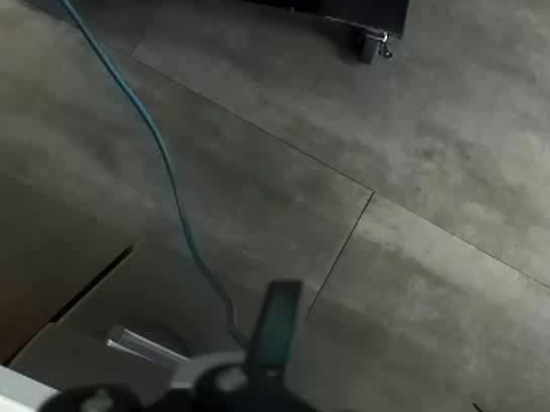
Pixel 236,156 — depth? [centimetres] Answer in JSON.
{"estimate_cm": 142.6}

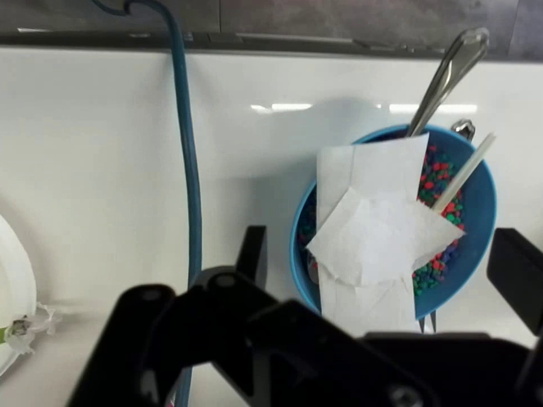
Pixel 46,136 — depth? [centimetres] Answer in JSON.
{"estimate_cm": 29.4}

